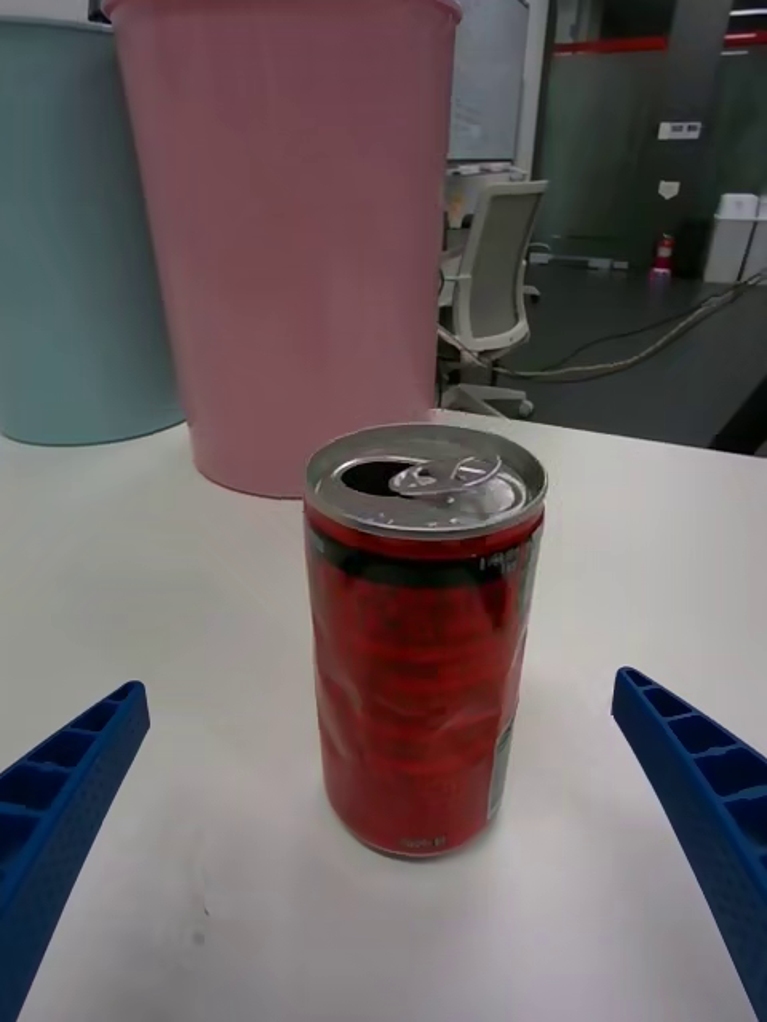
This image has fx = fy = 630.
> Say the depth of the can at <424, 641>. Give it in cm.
Depth: 12.5 cm.
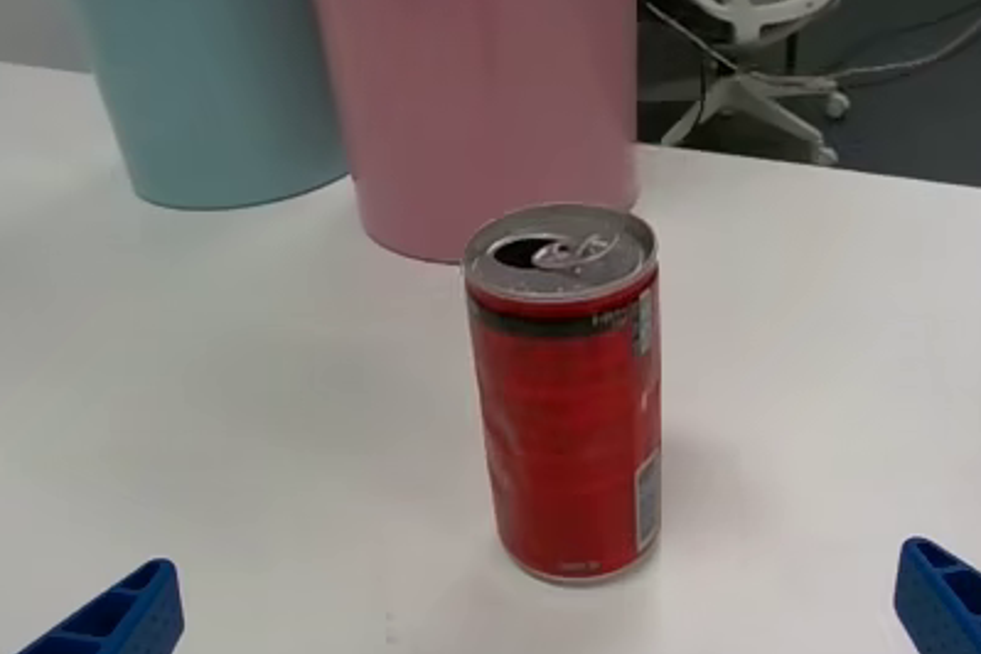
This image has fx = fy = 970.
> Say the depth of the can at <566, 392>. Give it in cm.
Depth: 25.0 cm.
